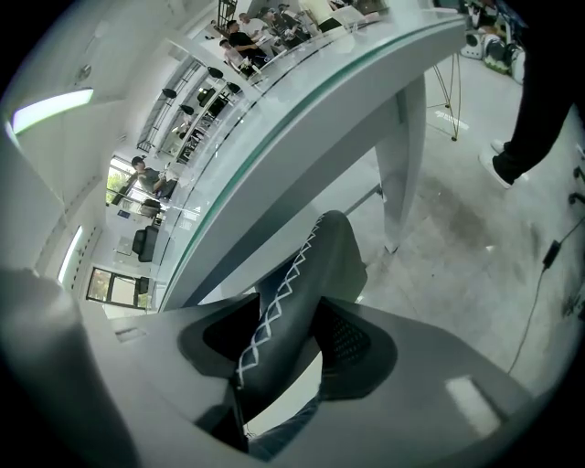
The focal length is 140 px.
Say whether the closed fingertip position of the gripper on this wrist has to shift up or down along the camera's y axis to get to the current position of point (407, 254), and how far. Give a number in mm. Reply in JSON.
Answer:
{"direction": "down", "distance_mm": 57}

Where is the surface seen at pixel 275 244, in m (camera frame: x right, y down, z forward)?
(-0.035, 0.028, 0.309)

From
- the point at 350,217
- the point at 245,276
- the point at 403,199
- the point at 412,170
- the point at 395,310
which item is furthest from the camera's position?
the point at 350,217

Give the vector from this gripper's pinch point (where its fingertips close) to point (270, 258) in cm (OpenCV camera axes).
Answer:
(-4.1, 0.6, 20.3)

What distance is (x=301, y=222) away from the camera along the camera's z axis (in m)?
0.28

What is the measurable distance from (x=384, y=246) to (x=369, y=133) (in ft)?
2.36

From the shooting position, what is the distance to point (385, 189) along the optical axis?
0.20 m

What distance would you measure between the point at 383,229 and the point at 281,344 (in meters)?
0.78

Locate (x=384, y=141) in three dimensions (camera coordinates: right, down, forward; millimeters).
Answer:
(94, -92, 109)

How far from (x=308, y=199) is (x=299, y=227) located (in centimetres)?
18.1

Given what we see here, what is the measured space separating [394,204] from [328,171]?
0.654ft

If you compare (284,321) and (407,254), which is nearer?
(284,321)

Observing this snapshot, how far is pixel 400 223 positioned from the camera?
26.8 centimetres

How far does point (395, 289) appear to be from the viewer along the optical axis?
54.9 cm

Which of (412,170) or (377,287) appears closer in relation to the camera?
(412,170)

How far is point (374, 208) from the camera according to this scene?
714mm

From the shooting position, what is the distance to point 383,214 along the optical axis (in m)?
0.68

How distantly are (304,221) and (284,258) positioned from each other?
0.09 meters

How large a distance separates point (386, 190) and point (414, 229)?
0.59 meters

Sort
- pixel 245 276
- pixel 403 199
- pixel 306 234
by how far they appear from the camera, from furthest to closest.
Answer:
1. pixel 245 276
2. pixel 306 234
3. pixel 403 199

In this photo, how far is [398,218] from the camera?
24.1 cm

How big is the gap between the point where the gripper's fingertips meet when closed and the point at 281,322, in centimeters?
3.6

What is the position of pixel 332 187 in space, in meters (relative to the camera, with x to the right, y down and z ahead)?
(0.081, -0.088, 0.260)

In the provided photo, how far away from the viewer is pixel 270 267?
0.30m

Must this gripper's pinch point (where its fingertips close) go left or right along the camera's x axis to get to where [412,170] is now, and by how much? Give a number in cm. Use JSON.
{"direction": "right", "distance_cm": 14.9}

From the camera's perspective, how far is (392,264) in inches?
23.20

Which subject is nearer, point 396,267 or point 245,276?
point 245,276
